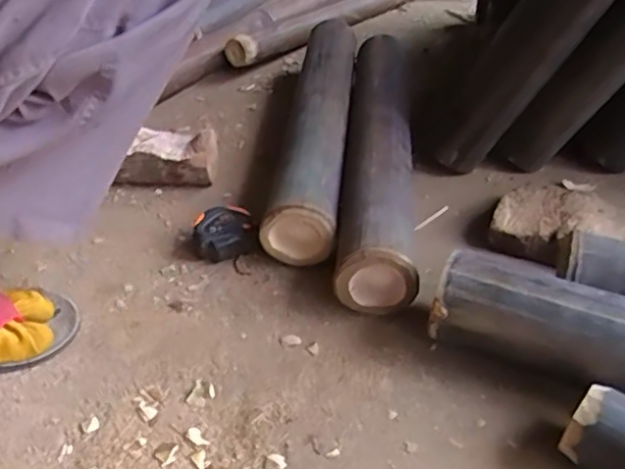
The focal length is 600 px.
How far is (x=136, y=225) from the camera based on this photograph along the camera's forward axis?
699 millimetres

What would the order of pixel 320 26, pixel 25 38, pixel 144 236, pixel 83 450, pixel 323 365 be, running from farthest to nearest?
pixel 320 26 > pixel 144 236 > pixel 323 365 > pixel 83 450 > pixel 25 38

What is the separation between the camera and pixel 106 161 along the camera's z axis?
1.708 ft

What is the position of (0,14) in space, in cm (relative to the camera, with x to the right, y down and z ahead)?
(-18.8, -13.3, 37.0)

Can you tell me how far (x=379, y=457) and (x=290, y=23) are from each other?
0.768m

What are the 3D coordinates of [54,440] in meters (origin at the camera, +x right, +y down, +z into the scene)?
(-0.204, 0.163, 0.485)

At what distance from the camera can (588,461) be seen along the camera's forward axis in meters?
0.414

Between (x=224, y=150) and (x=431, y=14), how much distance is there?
809 millimetres

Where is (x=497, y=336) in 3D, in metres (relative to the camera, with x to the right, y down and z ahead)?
(0.146, 0.080, 0.472)

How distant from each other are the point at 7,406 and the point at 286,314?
24.9 cm

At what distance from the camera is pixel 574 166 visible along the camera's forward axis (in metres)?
0.752

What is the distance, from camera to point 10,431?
1.612ft

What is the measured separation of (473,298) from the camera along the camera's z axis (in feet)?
1.555

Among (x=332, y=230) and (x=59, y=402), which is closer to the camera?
(x=59, y=402)

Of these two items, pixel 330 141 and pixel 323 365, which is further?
pixel 330 141

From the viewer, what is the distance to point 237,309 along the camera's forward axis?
587 millimetres

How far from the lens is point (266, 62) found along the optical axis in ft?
3.348

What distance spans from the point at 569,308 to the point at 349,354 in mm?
189

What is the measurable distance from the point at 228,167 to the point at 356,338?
338 mm

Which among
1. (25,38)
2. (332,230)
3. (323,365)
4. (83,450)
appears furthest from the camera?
(332,230)

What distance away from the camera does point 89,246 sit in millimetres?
665

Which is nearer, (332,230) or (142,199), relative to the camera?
(332,230)

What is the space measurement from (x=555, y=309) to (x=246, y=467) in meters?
0.264
